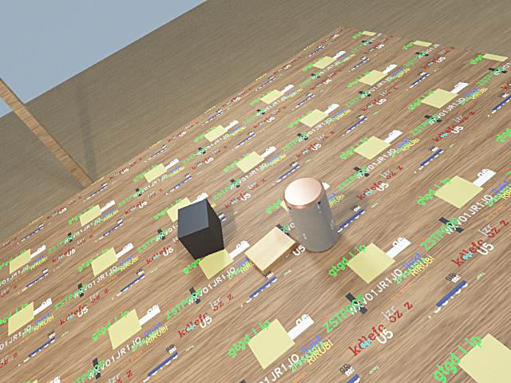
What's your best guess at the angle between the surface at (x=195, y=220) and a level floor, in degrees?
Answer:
approx. 0°
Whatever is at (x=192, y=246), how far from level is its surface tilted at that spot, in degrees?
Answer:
approx. 90°
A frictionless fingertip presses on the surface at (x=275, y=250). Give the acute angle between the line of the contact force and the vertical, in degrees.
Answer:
approx. 0°
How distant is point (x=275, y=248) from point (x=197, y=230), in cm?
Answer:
approx. 14.5 centimetres
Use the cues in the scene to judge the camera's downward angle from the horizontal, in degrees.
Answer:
approx. 41°
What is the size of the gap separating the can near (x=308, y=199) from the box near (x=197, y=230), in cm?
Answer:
approx. 15.3 centimetres
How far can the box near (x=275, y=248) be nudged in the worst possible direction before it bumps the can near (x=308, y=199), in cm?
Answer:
approx. 0.9 centimetres
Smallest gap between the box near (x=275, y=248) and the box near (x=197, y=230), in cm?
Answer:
approx. 5.5 centimetres
